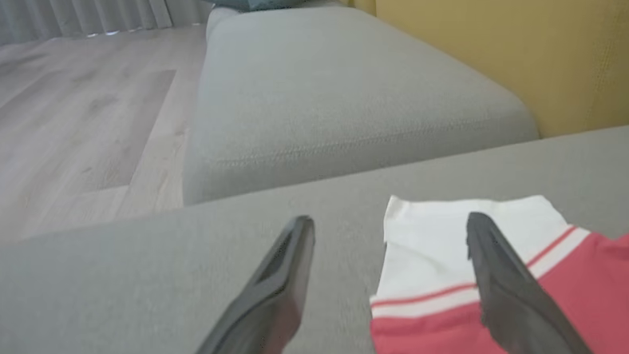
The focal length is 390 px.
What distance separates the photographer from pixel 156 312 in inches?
10.37

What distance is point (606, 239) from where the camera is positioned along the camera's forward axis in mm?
234

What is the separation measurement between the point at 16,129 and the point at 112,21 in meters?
2.01

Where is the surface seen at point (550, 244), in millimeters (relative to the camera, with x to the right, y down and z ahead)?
(160, 46, 240)

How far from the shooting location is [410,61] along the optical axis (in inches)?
29.68

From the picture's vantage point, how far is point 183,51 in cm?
258.8

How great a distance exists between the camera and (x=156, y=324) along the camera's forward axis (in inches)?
10.03

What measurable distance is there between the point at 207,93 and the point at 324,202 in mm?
471

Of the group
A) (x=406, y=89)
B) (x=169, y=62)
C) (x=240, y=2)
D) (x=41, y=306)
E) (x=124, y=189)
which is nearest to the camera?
(x=41, y=306)

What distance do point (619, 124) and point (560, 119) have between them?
0.09 m

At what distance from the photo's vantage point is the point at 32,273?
32.7 cm

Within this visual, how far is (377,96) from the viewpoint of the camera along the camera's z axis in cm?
60.8

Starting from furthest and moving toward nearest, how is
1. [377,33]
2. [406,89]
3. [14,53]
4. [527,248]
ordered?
[14,53] > [377,33] > [406,89] > [527,248]

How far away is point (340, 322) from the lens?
0.748 feet

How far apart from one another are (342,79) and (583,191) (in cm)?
44.4

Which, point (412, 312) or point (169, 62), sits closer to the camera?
point (412, 312)

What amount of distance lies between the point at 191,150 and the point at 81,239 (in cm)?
25.7

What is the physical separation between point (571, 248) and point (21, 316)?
37.0 centimetres

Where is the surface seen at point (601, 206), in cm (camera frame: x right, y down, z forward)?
(23.2, 2.3, 27.9)

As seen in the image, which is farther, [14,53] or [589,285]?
[14,53]

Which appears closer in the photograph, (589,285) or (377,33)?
(589,285)

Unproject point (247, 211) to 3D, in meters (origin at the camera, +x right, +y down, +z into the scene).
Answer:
(-0.057, 0.031, 0.359)

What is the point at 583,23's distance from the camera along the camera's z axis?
0.51 meters
